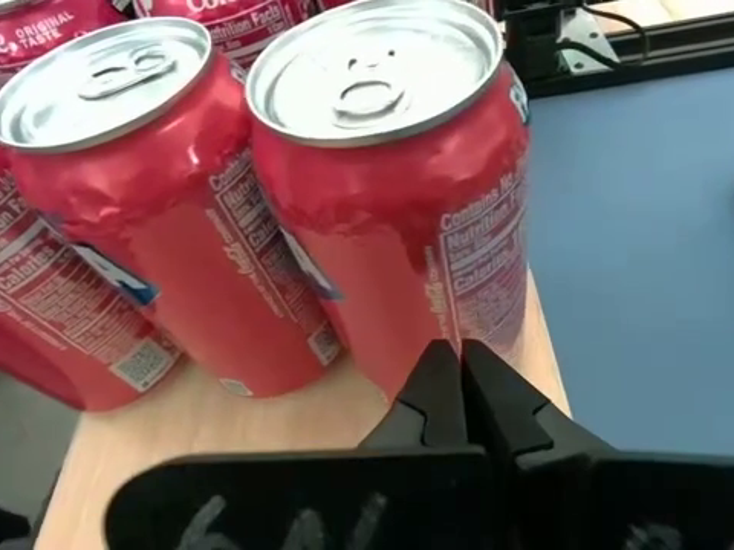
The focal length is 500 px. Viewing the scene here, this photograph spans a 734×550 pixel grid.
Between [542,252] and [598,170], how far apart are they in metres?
0.11

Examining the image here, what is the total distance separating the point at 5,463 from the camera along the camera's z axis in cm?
139.9

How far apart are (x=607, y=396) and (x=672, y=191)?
0.20 meters

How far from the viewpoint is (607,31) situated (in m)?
0.52

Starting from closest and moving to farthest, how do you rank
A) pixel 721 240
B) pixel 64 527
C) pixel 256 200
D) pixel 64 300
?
pixel 256 200 < pixel 64 300 < pixel 64 527 < pixel 721 240

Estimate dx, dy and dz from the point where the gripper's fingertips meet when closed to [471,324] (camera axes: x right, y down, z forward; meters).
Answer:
(0.008, -0.006, 0.025)

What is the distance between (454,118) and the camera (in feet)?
0.30

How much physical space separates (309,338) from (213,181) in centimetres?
7.1

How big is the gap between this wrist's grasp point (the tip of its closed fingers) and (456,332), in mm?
26

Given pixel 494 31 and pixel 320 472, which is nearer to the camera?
pixel 320 472

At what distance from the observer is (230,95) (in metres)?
0.12

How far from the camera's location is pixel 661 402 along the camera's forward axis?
0.973 feet

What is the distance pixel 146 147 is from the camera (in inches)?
4.38

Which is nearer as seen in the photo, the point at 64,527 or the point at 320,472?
the point at 320,472

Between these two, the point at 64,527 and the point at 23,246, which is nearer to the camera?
the point at 23,246

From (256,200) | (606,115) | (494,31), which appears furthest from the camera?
(606,115)

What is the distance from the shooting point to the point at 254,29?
171 millimetres

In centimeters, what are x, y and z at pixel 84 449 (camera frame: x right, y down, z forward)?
(-11.0, 6.8, 20.2)

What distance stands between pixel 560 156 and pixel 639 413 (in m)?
0.25

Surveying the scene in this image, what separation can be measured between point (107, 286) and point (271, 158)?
0.10 metres

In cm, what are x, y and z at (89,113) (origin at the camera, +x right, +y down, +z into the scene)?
(-6.1, -3.6, 11.6)

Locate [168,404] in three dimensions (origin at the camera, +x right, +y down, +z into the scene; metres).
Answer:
(-0.079, 0.052, 0.206)

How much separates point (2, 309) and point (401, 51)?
0.14m

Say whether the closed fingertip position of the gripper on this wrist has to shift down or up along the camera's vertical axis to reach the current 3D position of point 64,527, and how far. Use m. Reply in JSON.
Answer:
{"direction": "down", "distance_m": 0.071}

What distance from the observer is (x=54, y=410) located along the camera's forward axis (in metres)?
1.47

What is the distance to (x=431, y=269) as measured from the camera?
111mm

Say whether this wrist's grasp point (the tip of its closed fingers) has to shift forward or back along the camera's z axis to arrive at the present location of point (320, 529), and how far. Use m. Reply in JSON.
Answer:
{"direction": "back", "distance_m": 0.070}
